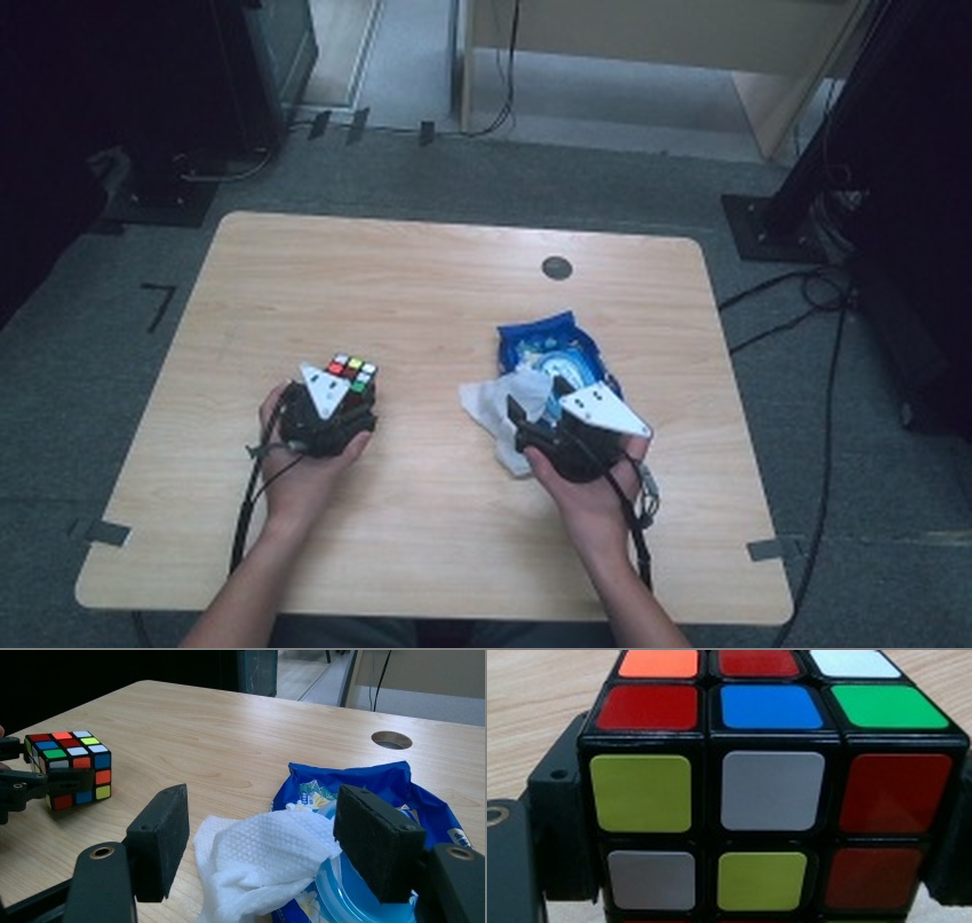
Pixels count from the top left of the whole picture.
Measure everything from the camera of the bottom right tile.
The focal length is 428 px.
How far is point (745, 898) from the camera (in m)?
0.070
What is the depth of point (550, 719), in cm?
17.0
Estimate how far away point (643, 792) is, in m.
0.061
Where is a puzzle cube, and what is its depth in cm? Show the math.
Pixel: (768, 788)
Edge pixels: (584, 793), (955, 793)
Apparent span = 955 - 584 = 371 px
Actual span ≈ 5.5 cm
Depth = focal length × actual span / apparent span = 428 × 5.5 / 371 = 6.3 cm
